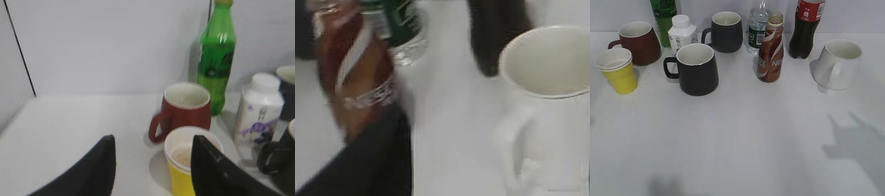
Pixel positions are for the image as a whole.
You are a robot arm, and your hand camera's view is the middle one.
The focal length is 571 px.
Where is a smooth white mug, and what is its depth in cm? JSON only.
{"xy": [553, 106], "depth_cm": 36.4}
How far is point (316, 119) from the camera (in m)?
0.508
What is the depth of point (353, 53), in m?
0.418
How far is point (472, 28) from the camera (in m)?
0.513
